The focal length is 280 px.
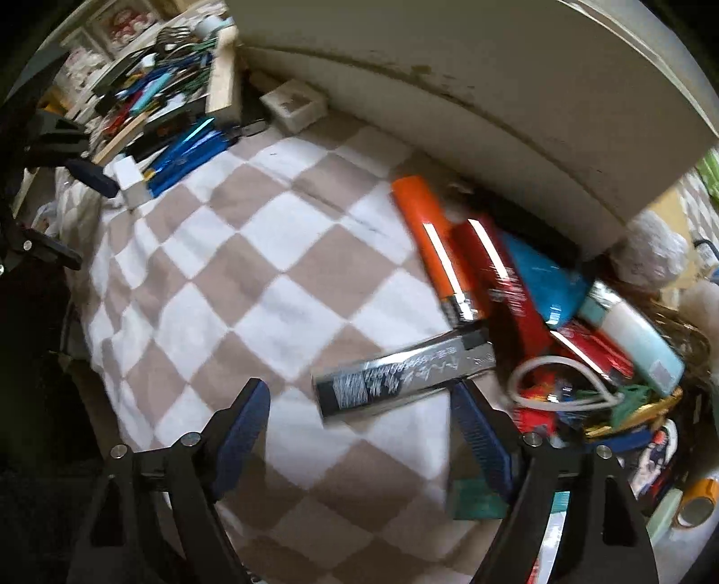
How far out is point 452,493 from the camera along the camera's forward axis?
0.082 m

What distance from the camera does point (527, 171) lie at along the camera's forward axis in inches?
3.24

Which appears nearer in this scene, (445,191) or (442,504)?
(442,504)

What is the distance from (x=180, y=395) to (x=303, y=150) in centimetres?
12.6

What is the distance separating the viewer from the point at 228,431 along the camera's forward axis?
2.99 inches

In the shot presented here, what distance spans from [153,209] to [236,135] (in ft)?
0.207

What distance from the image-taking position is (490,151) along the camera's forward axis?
8.8cm

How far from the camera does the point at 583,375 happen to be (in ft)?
0.269

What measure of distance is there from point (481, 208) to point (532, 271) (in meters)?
0.034

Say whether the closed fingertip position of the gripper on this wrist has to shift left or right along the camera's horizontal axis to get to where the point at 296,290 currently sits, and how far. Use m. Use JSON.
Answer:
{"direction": "left", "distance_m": 0.026}

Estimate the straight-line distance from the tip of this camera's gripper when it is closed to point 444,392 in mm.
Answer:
46

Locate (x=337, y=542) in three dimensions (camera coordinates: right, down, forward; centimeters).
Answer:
(-1.0, 9.2, 8.0)

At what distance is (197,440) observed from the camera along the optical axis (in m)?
0.071

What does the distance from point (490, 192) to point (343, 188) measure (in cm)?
6.5

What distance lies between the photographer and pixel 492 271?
9.2 centimetres

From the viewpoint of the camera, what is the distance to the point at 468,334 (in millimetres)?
95

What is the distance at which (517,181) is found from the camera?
0.090 m

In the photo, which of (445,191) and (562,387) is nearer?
(562,387)

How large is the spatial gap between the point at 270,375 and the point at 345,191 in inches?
3.18

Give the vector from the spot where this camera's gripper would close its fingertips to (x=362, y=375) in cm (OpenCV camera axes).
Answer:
(-0.1, -1.4, -3.7)

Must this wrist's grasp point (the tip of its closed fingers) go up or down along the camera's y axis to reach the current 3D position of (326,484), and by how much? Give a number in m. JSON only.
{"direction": "down", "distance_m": 0.028}

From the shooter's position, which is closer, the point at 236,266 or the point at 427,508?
the point at 427,508

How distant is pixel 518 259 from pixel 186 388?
5.69 inches

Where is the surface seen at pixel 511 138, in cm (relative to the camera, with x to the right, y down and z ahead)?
(5.4, -6.1, 7.6)

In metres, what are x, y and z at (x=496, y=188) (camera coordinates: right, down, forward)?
(0.058, -0.052, 0.103)
